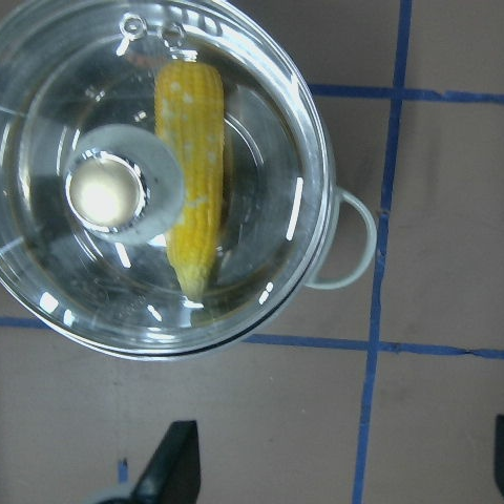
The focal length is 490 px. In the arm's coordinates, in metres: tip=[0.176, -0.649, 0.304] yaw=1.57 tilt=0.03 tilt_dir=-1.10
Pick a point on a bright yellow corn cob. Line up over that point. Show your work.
Bright yellow corn cob: at (190, 91)
Where the gripper would land: (328, 273)
Offset right in the picture ≈ -0.095 m
Offset up in the picture ≈ 0.149 m
Picture right, in the arm's axes = (cos(yaw), sin(yaw)) = (cos(1.57), sin(1.57)) = (0.001, 1.000)
Picture up, in the arm's axes = (-sin(yaw), cos(yaw)) = (-1.000, 0.001)
Move = offset right × picture right + offset up × picture up = -0.095 × (0.001, 1.000) + 0.149 × (-1.000, 0.001) = (-0.149, -0.095) m
New position = tip + move = (0.176, -0.649) + (-0.149, -0.095) = (0.027, -0.744) m
Distance to move = √((-0.149)² + (-0.095)²) = 0.177 m
Already lined up (within 0.02 m)? 0.177 ≥ 0.02, so no
